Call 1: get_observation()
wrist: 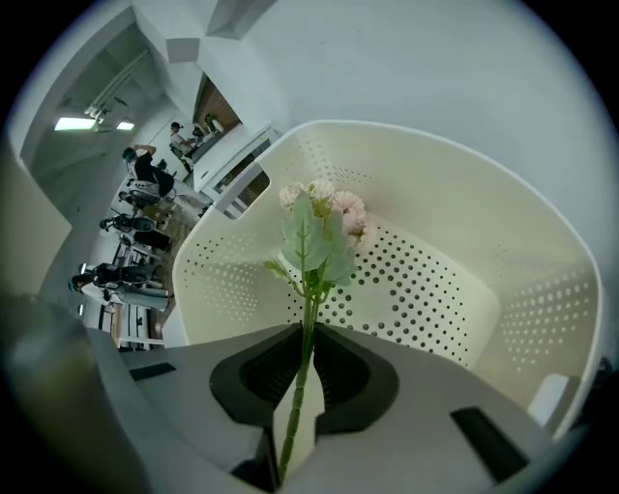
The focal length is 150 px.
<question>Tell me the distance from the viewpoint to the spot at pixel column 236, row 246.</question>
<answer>183 mm.</answer>
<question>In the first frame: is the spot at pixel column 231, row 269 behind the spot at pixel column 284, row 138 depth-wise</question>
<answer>Yes.</answer>
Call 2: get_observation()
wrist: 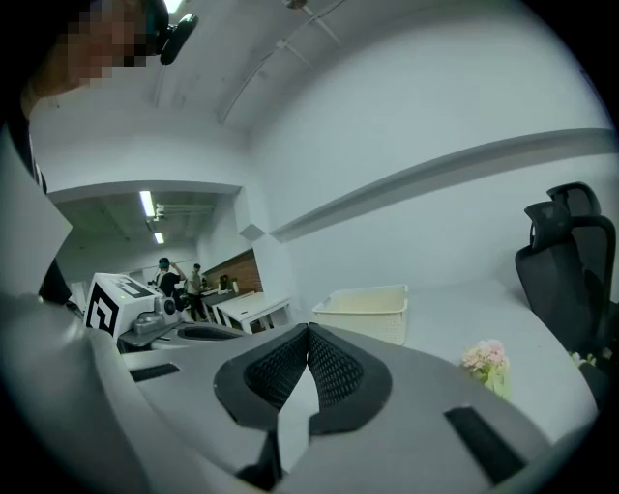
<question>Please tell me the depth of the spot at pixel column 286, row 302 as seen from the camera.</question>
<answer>1410 mm.</answer>
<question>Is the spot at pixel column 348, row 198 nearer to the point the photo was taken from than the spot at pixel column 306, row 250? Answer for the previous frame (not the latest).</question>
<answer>No.</answer>
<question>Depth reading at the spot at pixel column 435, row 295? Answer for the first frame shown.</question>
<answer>151 mm.</answer>
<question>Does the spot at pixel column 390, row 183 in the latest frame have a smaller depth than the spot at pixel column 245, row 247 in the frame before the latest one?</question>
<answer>No.</answer>
